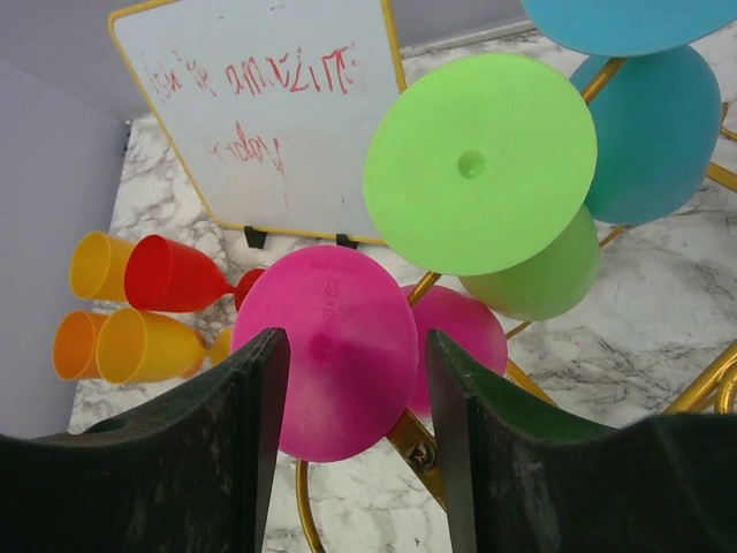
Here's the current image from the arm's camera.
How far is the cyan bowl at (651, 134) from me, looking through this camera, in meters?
approx. 0.212 meters
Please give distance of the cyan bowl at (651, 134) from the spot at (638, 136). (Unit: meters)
approx. 0.005 meters
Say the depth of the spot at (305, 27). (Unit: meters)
approx. 0.383 meters
